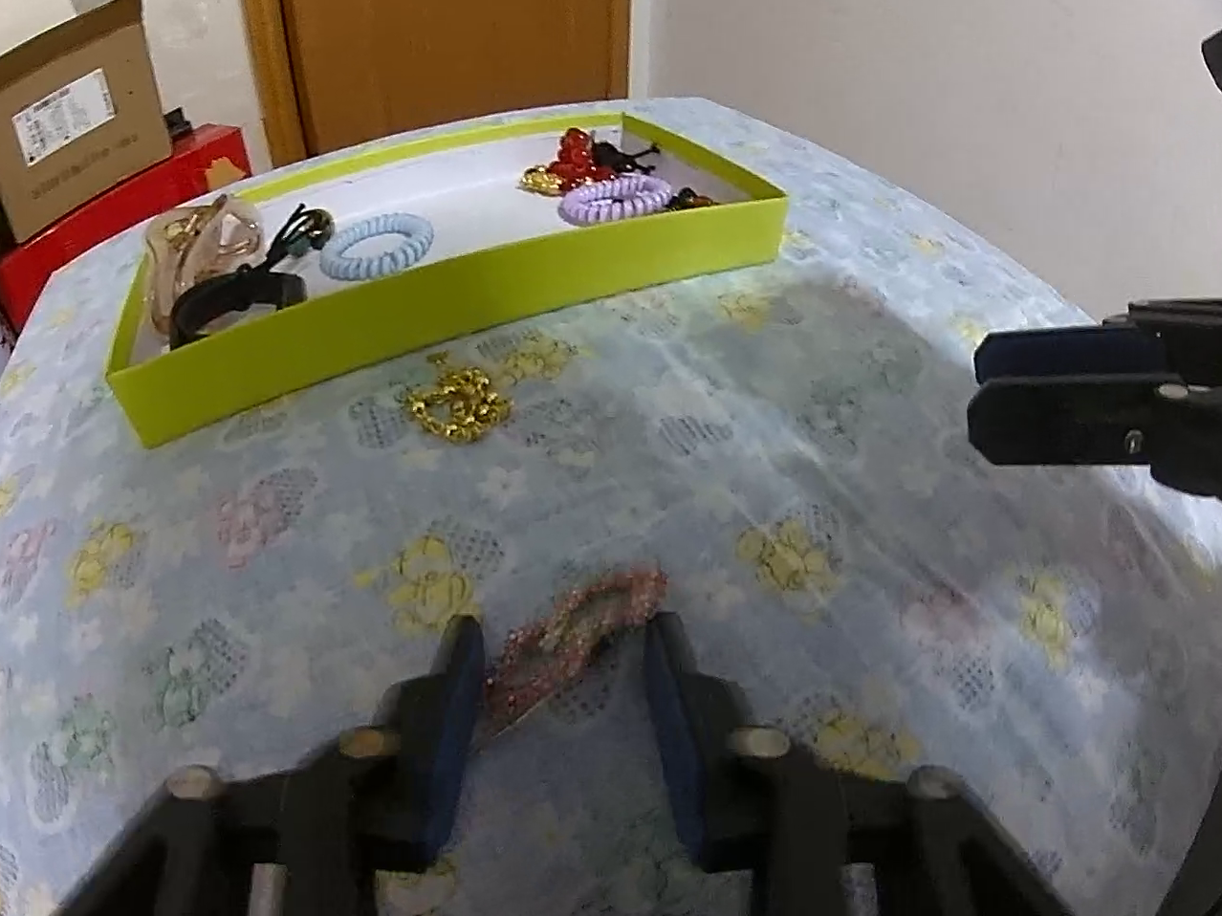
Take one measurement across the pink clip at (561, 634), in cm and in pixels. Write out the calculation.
Real size ≈ 1.4 cm
Edge pixels: (548, 616), (586, 668)
Apparent size = √((586 - 548)² + (668 - 616)²) = 64 px
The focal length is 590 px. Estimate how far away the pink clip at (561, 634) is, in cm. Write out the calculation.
Depth = focal length × real size / apparent size = 590 × 1.4 / 64 = 12.9 cm
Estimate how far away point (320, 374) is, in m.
0.188
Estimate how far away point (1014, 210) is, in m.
0.804
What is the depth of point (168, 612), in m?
0.131
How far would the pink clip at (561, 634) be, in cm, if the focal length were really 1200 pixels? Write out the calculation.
Depth = focal length × real size / apparent size = 1200 × 1.4 / 64 = 26.2 cm
